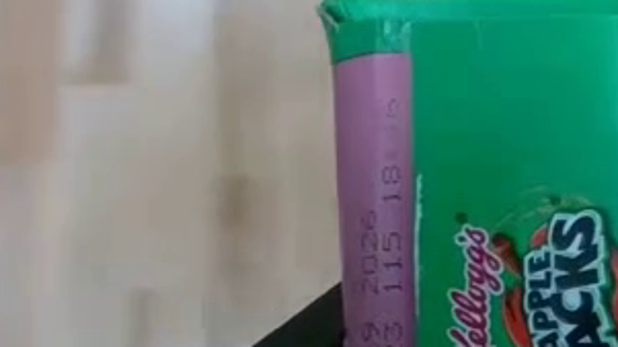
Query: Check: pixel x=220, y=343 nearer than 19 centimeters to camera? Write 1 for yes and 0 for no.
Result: 0
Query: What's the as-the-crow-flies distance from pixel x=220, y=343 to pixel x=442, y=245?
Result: approx. 33.7 centimeters
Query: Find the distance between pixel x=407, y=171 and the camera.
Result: approx. 7.7 centimeters
